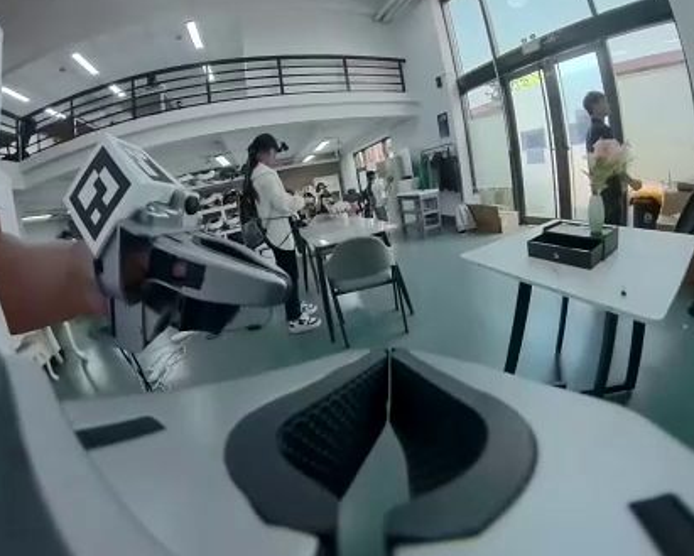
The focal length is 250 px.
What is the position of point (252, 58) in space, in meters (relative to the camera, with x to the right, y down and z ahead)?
(-1.842, -3.681, 3.409)

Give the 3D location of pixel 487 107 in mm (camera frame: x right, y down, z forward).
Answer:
(2284, -2804, 3202)

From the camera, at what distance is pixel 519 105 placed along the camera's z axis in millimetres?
2686

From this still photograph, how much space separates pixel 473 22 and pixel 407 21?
166.7 cm

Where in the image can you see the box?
(569, 244)

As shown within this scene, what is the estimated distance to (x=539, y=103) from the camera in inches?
93.91

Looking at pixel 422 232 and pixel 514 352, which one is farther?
pixel 422 232

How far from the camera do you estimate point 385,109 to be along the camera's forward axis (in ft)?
13.916

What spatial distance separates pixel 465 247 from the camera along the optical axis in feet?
10.553

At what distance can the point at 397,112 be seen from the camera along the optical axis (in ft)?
14.265

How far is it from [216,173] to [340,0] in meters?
4.167

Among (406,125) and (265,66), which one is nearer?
(265,66)

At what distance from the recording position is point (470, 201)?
407.9 cm

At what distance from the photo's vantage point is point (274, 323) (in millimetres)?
2491

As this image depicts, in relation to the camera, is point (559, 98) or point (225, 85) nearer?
point (559, 98)

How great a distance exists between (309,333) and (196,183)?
3440mm

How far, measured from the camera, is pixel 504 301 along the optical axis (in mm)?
1824

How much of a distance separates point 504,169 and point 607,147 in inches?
144.10
